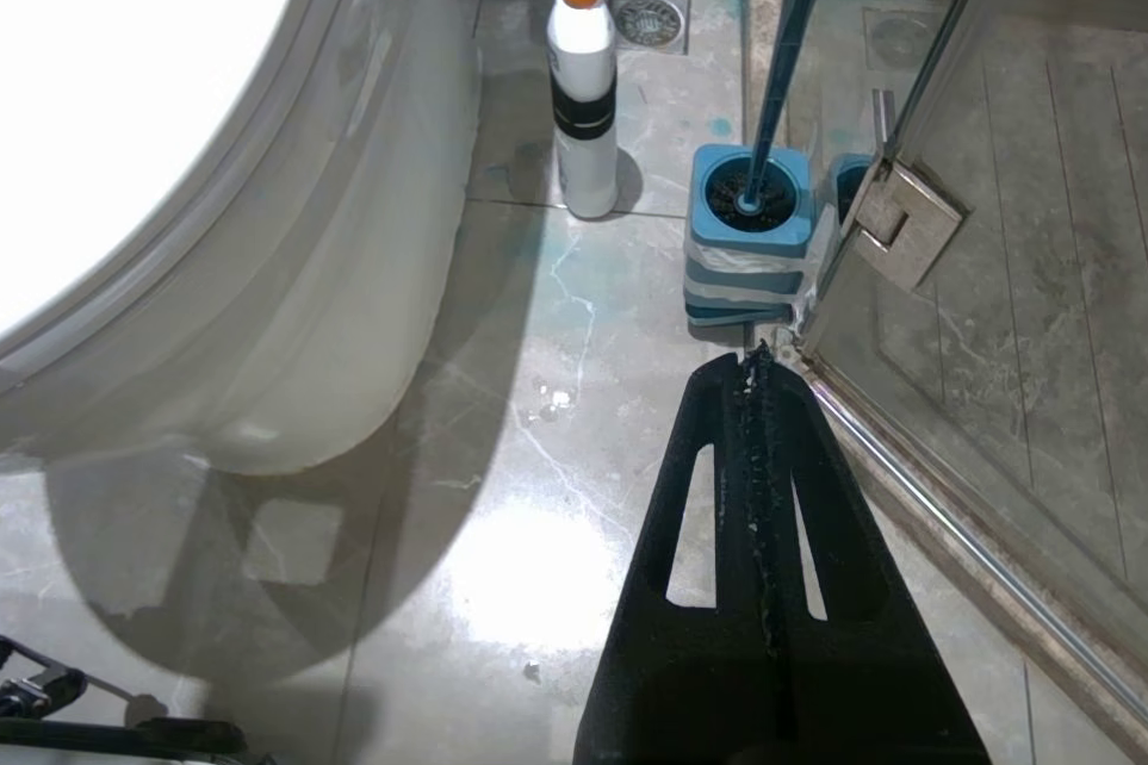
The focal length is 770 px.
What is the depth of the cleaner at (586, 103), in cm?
66.9
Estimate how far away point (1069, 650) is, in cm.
63.3
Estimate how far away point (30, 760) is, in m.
0.408
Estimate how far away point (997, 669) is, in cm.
66.5
